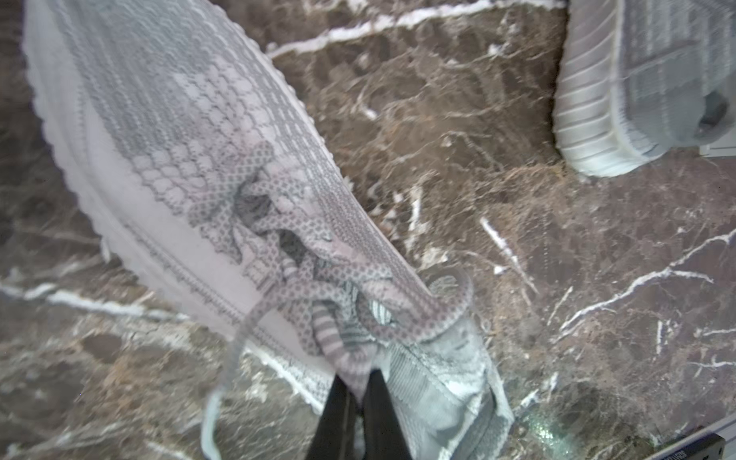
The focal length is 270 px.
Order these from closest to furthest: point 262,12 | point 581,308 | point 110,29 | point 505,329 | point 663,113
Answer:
point 110,29, point 262,12, point 663,113, point 505,329, point 581,308

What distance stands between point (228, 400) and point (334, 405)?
0.118 m

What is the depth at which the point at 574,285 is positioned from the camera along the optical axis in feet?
0.774

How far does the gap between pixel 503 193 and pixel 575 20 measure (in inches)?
4.38

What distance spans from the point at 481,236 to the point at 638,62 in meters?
0.119

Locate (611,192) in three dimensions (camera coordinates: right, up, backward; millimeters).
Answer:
(203, 30, -231)

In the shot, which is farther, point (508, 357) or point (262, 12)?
point (508, 357)

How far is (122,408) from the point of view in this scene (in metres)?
0.136

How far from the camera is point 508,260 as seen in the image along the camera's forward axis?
0.206 metres

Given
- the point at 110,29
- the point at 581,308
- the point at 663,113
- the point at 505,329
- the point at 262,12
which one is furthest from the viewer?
the point at 581,308

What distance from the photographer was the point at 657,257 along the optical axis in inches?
10.54

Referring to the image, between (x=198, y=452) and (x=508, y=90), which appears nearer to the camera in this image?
(x=198, y=452)

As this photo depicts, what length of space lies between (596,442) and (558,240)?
8.93 inches

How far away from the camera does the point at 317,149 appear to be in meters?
0.143

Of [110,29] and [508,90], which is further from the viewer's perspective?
[508,90]

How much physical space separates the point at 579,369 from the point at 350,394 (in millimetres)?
281

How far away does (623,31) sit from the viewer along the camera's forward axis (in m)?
0.151

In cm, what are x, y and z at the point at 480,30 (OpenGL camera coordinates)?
(6.9, 11.6, -16.7)

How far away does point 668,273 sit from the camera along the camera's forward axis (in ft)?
0.914

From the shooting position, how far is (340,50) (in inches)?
5.58

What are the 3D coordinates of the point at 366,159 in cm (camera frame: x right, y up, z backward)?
(-0.1, 3.9, -15.7)

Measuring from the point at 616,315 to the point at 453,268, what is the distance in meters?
0.196

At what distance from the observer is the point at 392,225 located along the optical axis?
170 millimetres
